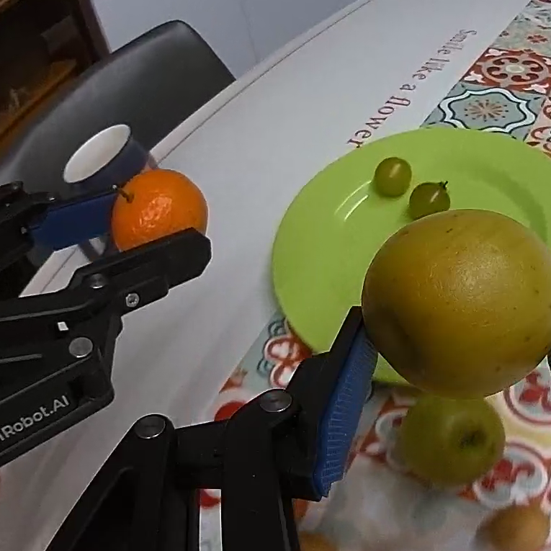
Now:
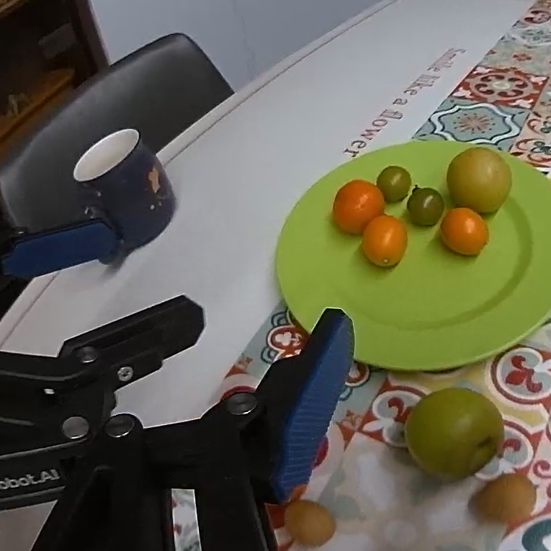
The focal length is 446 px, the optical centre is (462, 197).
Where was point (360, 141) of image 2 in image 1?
[365, 130]
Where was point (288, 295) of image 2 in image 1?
[285, 302]
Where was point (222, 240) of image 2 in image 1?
[219, 240]
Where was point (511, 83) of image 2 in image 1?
[526, 67]
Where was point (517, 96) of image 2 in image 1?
[532, 80]
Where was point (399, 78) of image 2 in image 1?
[406, 63]
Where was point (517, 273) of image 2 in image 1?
hidden
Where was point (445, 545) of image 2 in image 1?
out of view
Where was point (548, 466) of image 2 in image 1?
out of view
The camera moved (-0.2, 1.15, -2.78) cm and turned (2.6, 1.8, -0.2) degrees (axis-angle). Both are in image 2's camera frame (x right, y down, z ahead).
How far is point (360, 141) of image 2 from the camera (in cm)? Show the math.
Same point in image 1: (365, 130)
Lens distortion: small
With the camera's turn undone = (365, 130) rotated by (-2.6, -1.8, 0.2) degrees = (351, 150)
Disparity in x = 351 − 360 = -9 px, too small to triangulate
Estimated depth ≈ 44.1 cm
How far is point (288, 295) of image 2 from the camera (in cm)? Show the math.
Same point in image 1: (285, 302)
Lens distortion: too large to triangulate
Estimated depth ≈ 27.3 cm
